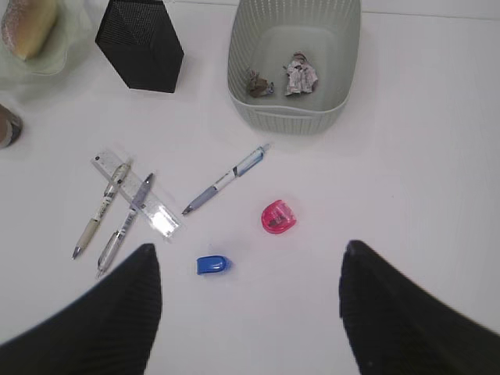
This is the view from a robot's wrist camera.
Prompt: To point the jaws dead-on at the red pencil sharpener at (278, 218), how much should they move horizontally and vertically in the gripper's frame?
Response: 4.4 centimetres right, then 17.7 centimetres down

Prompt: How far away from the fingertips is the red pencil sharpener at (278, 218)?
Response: ~36.2 centimetres

